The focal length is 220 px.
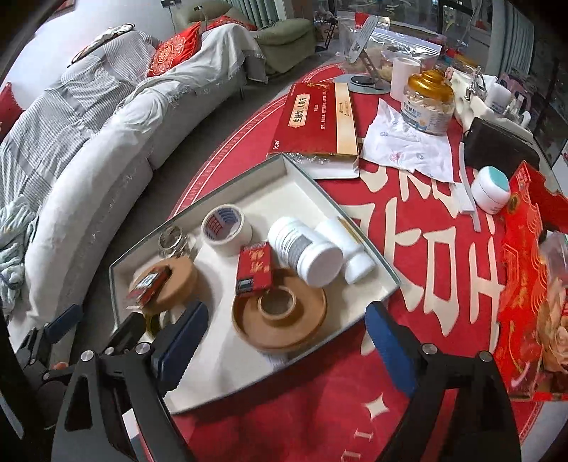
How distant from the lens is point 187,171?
1005 millimetres

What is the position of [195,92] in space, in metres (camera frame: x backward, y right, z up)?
(-0.828, -0.446, 0.739)

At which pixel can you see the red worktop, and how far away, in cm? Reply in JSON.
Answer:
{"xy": [408, 256], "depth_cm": 21.5}

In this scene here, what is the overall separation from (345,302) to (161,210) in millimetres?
983

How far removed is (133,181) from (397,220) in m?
0.946

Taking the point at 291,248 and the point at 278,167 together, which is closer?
the point at 291,248

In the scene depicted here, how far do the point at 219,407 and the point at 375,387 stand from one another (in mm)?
156

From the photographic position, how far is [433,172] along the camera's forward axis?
0.839 feet

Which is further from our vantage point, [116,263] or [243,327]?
[116,263]

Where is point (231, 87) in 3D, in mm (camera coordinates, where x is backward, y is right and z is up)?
(-1064, -334, 947)

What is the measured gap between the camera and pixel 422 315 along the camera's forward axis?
0.183m

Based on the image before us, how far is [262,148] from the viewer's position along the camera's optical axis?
0.335m

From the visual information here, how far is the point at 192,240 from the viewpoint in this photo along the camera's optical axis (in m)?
0.263

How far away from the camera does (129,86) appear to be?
2.719 feet

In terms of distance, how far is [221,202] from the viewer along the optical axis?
0.268 meters

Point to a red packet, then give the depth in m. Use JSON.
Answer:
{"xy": [255, 272], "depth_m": 0.197}

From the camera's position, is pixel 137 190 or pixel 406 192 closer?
pixel 406 192

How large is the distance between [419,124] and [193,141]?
120.9 cm

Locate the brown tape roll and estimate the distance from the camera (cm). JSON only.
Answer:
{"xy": [280, 314], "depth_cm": 18.2}

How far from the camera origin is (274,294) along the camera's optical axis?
191mm
